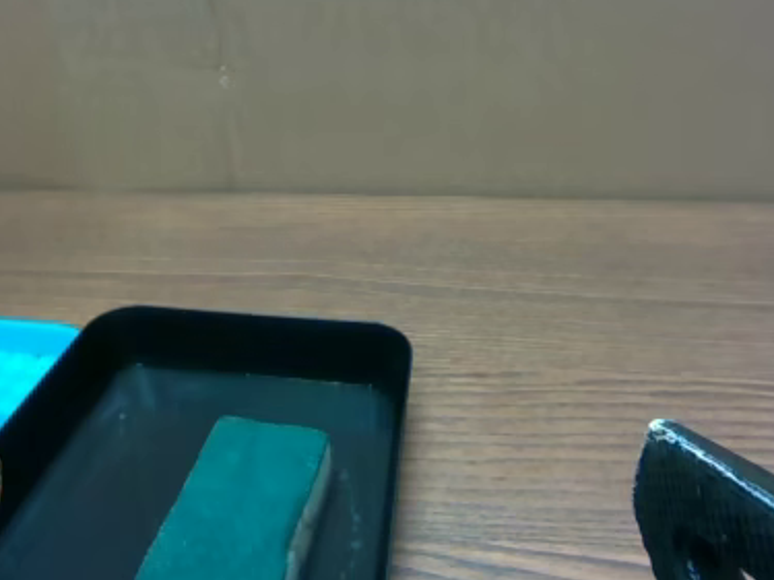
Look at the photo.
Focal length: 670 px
If one arm comes in from the left edge of the photo and another from the right, which arm is nearer to the green sponge, left or right?
left
Pushed sideways the short way to the frame's border, which border does the green sponge hit, right or left?
left
